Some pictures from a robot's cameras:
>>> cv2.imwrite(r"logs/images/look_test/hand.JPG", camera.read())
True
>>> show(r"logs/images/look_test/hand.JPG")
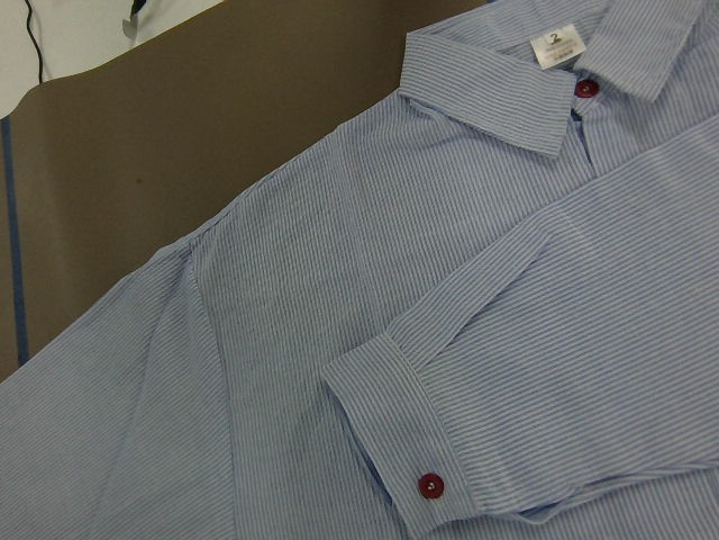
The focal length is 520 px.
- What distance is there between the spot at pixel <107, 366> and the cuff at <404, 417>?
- ~0.212 m
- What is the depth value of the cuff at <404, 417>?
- ~0.289 m
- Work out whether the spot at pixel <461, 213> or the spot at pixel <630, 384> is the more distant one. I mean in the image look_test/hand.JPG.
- the spot at pixel <461, 213>
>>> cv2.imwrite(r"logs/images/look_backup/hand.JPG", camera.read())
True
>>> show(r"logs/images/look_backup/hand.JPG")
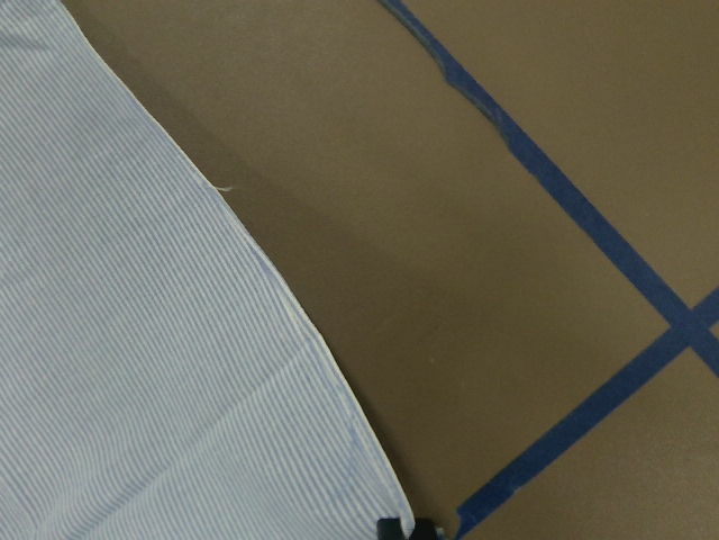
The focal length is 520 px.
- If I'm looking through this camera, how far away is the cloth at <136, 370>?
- ~0.224 m
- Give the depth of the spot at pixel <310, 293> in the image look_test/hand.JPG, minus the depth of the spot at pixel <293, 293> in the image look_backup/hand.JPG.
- 0.100 m
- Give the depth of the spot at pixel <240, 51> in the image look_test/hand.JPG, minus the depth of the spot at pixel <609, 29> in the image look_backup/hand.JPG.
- 0.163 m
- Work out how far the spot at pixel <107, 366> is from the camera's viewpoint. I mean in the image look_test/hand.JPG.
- ~0.359 m
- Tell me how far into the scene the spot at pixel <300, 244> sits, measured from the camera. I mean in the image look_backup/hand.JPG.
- ~0.227 m
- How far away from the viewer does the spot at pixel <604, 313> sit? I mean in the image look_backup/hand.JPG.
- ~0.211 m
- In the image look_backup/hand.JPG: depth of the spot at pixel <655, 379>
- ~0.207 m
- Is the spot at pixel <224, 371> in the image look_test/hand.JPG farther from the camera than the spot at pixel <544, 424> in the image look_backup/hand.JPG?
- yes
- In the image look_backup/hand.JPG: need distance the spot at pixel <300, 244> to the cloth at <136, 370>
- ~0.089 m
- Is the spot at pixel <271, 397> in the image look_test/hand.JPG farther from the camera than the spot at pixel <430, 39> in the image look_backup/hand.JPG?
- yes
